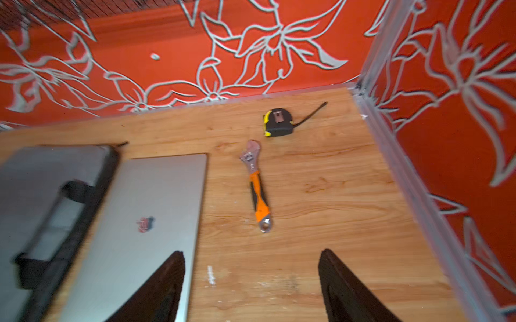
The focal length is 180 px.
I need to know whether the wrench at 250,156 is less than 0.4 m from the hand's fingertips. -> Yes.
Tell me how far the end effector's fingertips are from the handle at 262,213. A rough figure will do. -> 0.27 m.
